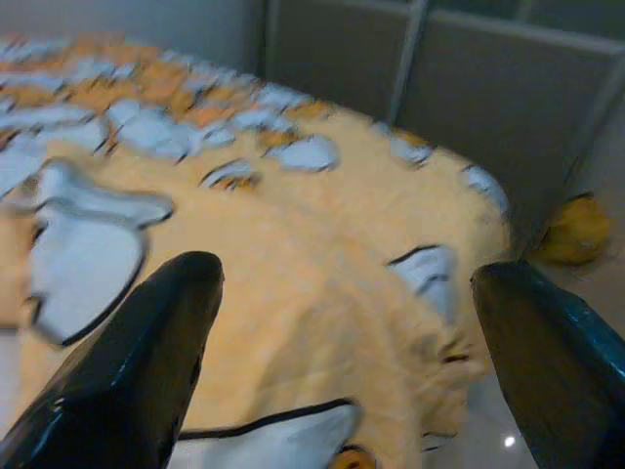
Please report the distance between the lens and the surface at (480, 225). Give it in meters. 0.612 meters
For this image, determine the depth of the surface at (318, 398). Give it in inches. 12.0 inches
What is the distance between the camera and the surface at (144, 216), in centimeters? 34.3 centimeters
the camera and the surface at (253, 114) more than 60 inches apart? No
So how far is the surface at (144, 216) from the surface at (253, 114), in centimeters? 44.1 centimeters
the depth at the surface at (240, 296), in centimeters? 30.7 centimeters
